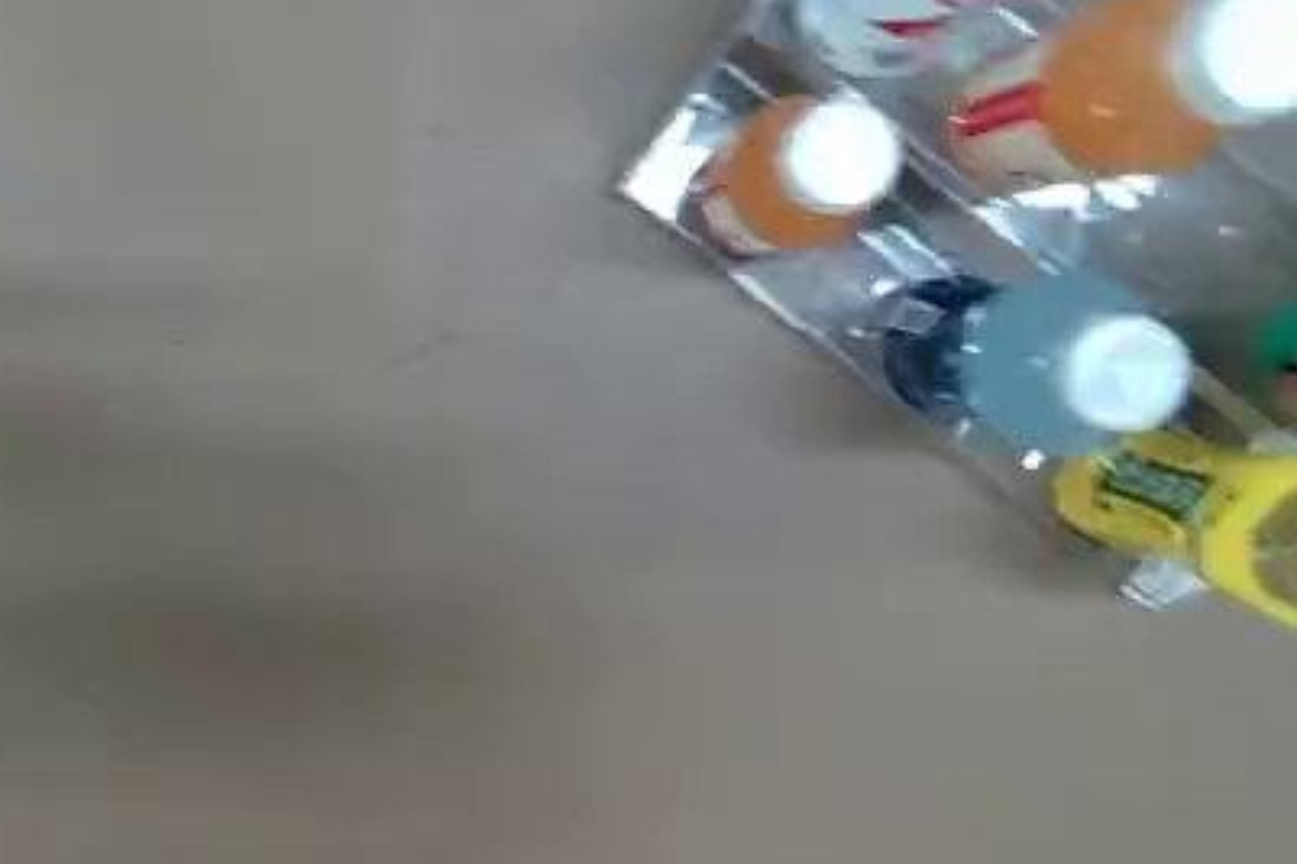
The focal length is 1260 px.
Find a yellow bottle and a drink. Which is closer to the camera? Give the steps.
Yellow bottle: pixel (1292, 538), depth ≈ 46.9 cm
Drink: pixel (1140, 85), depth ≈ 38.0 cm
Compare the depths: 38.0 < 46.9
Closer to the camera: drink
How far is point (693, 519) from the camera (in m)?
0.668
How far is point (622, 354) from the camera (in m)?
0.659
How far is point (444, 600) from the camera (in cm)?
68.3
